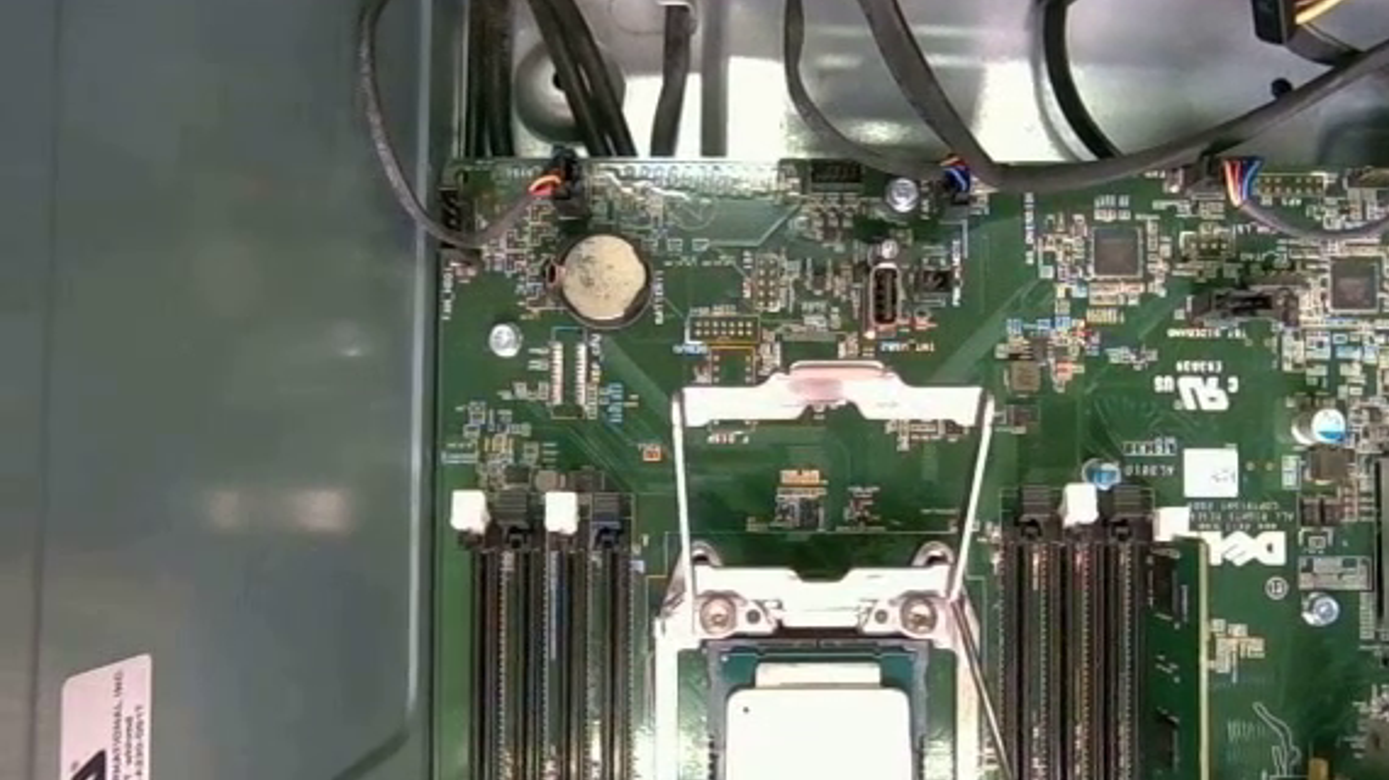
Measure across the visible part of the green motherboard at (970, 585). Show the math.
Physical size ≈ 22.6 cm
Opposite edges: (437, 580), (1382, 590)
Size in the image = √((1382 − 437)² + (590 − 580)²) = 945 px
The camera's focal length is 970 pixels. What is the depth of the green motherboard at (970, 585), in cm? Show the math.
Depth = focal length × physical size ÷ size in the image = 970 × 22.6 ÷ 945 = 23.2 cm
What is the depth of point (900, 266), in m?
0.23
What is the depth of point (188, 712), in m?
0.14
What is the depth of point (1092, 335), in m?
0.23
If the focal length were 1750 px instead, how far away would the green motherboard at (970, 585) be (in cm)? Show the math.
Depth = focal length × physical size ÷ size in the image = 1750 × 22.6 ÷ 945 = 41.9 cm
